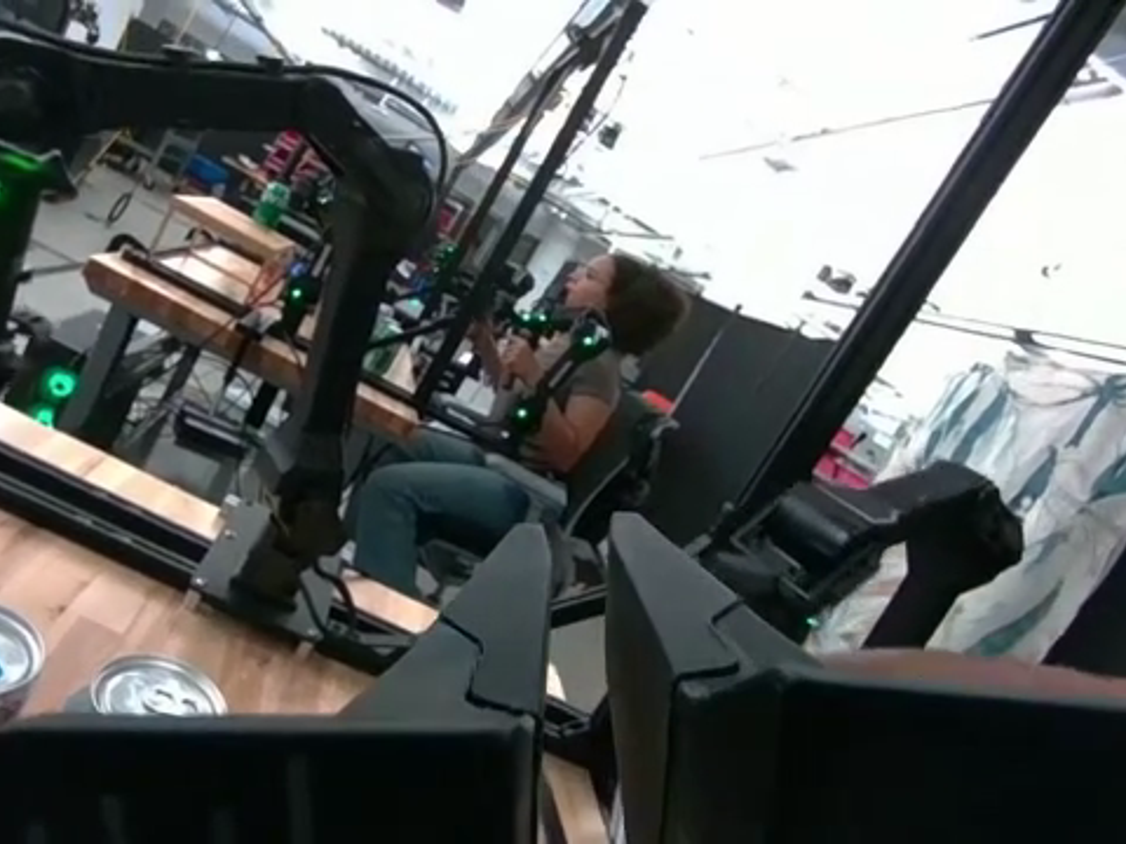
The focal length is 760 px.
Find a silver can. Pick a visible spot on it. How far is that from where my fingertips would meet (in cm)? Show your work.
Where the fingertips would meet: at (549, 561), depth ≈ 11.0 cm
Silver can: at (141, 683), depth ≈ 30.8 cm
Forward = object depth − fingertip depth = 30.8 − 11.0 = 19.8 cm
Right of the fingertips ≈ -14.7 cm
Down from the fingertips ≈ 8.5 cm
Distance = √(forward² + right² + down²) = √(19.8² + (-14.7)² + 8.5²) = 26.1 cm
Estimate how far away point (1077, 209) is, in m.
3.686
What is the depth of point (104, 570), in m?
0.645
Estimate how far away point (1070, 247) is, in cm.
380.9
